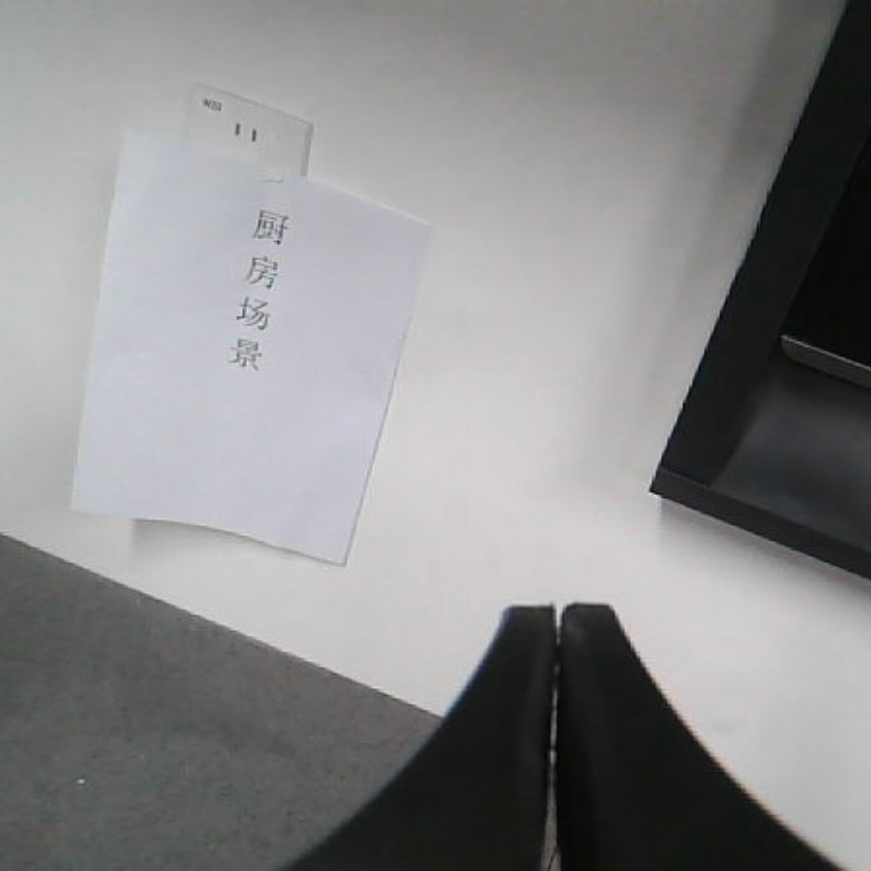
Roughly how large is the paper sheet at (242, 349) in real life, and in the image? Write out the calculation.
Actual span ~ 20.6 cm
Edges: (98, 320), (392, 381)
Span in pixels = sqrt((392 - 98)**2 + (381 - 320)**2) = 300 px
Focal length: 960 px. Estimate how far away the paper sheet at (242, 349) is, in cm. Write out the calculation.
Depth = focal length * actual span / span in pixels = 960 * 20.6 / 300 = 65.9 cm
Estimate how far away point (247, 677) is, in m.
0.789
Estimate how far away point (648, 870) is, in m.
0.064
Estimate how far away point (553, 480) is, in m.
0.708
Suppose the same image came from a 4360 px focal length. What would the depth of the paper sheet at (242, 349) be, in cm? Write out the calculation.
Depth = focal length * actual span / span in pixels = 4360 * 20.6 / 300 = 299.4 cm
